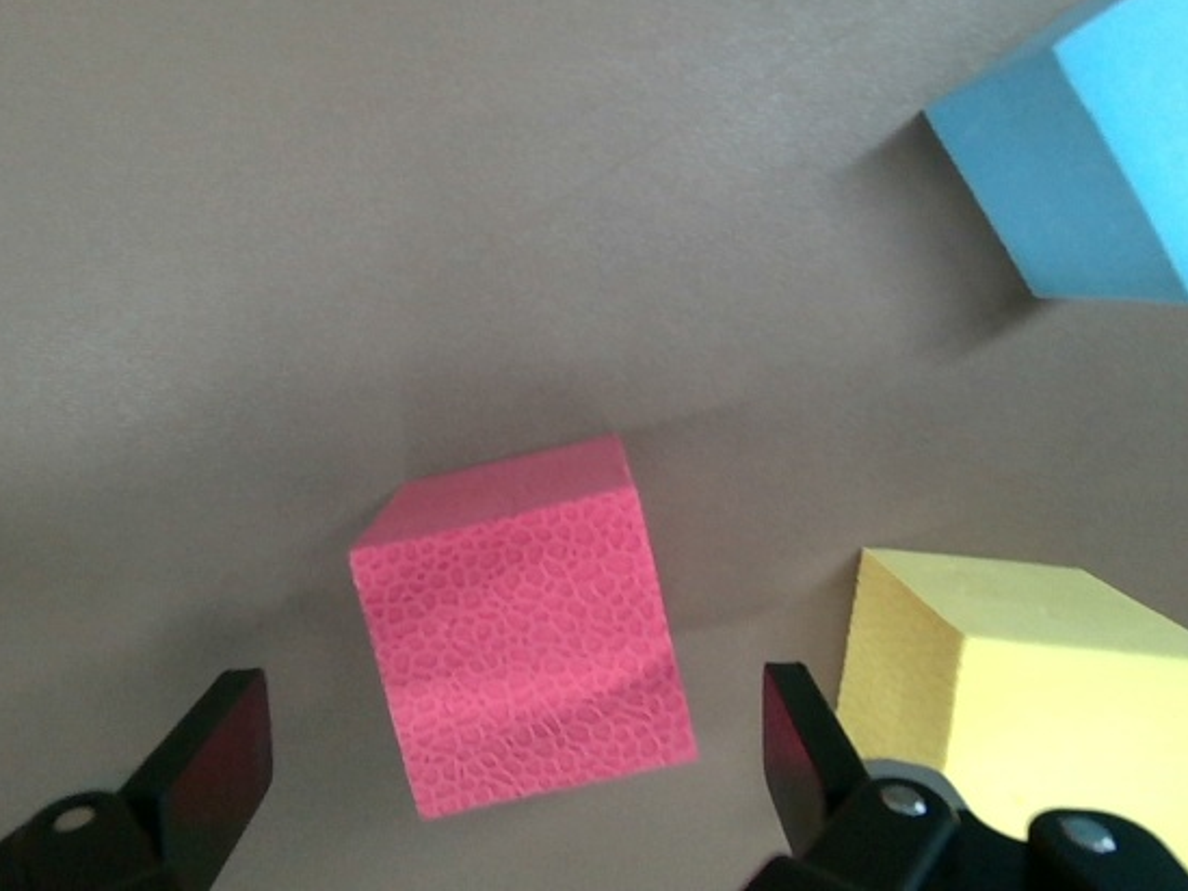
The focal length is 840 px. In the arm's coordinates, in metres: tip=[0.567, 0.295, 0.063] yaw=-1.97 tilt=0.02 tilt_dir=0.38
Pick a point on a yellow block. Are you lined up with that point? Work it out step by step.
Yellow block: pixel (1026, 680)
Going straight down, the gripper lands at: (519, 664)
Offset right in the picture ~ 0.106 m
Offset up in the picture ~ -0.007 m
Picture right, in the arm's axes = (cos(yaw), sin(yaw)) = (cos(-1.97), sin(-1.97)) = (-0.389, -0.921)
Picture up, in the arm's axes = (-sin(yaw), cos(yaw)) = (0.921, -0.389)
Move = offset right * picture right + offset up * picture up = 0.106 * (-0.389, -0.921) + (-0.007) * (0.921, -0.389) = (-0.048, -0.095) m
Target = tip + move = (0.567, 0.295) + (-0.048, -0.095) = (0.519, 0.200) m
Length of the move = sqrt((-0.048)**2 + (-0.095)**2) = 0.106 m
Lined up (within 0.02 m)? 0.106 >= 0.02, so no
